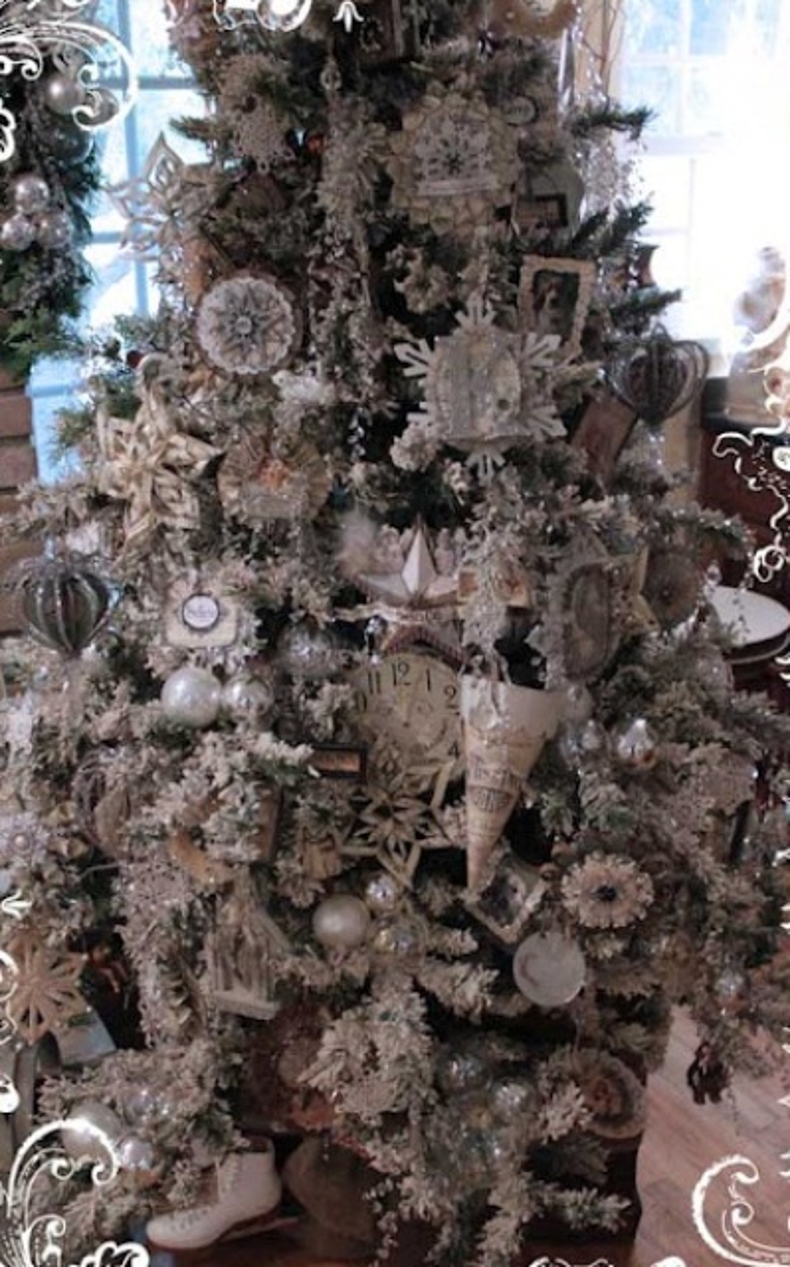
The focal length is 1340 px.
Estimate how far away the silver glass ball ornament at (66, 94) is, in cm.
207.8
